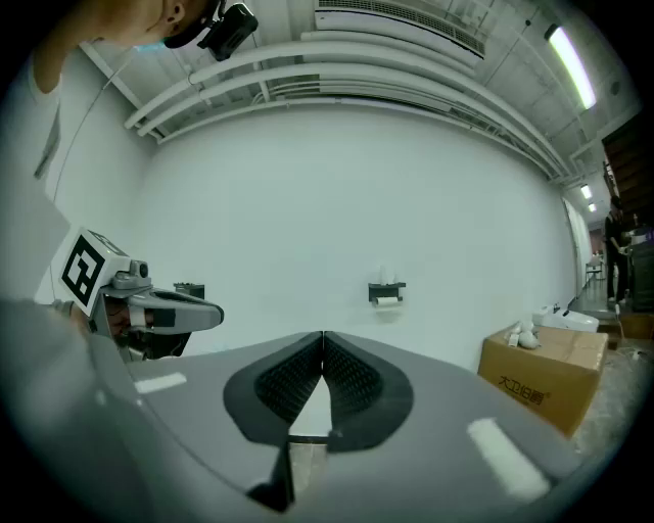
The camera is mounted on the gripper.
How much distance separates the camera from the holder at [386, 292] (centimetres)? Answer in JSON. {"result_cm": 74.9}
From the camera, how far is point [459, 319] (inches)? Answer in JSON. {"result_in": 28.4}
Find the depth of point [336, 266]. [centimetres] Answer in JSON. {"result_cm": 78.0}
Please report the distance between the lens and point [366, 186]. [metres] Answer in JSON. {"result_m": 0.845}
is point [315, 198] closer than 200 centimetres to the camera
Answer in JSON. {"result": true}
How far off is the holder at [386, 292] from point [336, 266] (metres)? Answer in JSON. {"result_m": 0.293}
